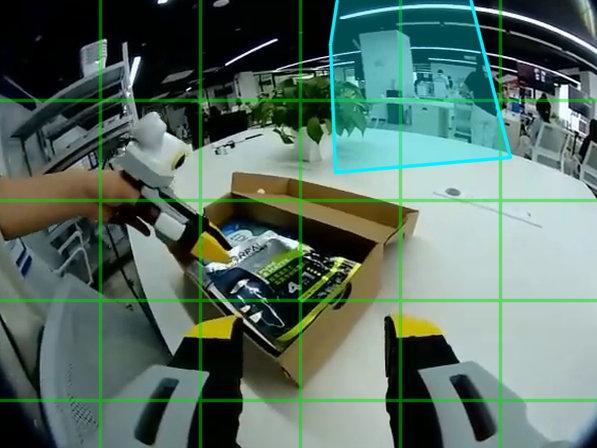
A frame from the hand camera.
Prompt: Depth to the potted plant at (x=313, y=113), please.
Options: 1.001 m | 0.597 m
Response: 0.597 m

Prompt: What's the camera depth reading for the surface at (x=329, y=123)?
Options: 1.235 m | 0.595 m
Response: 0.595 m

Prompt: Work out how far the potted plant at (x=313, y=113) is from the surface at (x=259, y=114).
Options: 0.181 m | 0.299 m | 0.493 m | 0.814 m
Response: 0.181 m

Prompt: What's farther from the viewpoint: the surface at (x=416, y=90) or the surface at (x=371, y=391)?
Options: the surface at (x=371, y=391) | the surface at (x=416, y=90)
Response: the surface at (x=416, y=90)

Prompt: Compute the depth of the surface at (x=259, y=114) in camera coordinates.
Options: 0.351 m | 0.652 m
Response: 0.652 m

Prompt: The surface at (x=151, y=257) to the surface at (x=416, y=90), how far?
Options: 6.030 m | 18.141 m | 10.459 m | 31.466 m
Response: 6.030 m

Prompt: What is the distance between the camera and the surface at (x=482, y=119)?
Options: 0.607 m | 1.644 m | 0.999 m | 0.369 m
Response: 1.644 m

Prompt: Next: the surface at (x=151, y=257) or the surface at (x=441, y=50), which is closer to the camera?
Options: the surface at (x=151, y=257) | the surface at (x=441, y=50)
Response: the surface at (x=151, y=257)

